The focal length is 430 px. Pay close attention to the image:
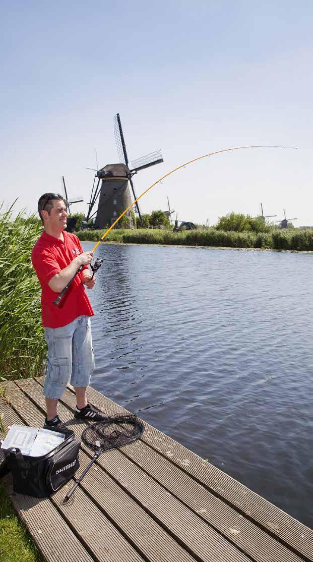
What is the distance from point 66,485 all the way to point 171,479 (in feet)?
2.42

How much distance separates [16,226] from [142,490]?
368 cm

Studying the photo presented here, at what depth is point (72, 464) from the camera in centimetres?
310

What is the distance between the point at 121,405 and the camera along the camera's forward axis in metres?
6.36

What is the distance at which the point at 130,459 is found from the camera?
11.0 ft

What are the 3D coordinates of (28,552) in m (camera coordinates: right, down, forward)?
(-0.73, 1.55, 2.48)

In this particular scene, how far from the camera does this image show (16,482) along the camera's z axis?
2.92m

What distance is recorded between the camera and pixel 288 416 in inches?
228

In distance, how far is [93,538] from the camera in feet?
8.23

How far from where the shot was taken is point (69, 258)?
3645 mm

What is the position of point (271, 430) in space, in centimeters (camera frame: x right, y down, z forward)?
(143, 187, 543)

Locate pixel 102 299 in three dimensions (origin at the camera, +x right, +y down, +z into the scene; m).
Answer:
(-1.87, 0.65, 14.90)

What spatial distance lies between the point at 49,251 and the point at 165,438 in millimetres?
1856

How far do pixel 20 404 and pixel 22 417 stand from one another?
12.1 inches

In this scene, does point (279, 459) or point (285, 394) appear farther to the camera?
point (285, 394)

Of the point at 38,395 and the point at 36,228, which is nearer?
the point at 38,395

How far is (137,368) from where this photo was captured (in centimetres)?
795

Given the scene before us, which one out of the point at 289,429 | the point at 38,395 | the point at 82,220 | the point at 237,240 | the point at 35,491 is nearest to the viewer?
the point at 35,491

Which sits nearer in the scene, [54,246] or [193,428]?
[54,246]

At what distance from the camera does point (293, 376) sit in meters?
7.25

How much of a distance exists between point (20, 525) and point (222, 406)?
12.8 feet

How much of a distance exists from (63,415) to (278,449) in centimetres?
255

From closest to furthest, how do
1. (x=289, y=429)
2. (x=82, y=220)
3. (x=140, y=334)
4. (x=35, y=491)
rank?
(x=35, y=491)
(x=289, y=429)
(x=140, y=334)
(x=82, y=220)
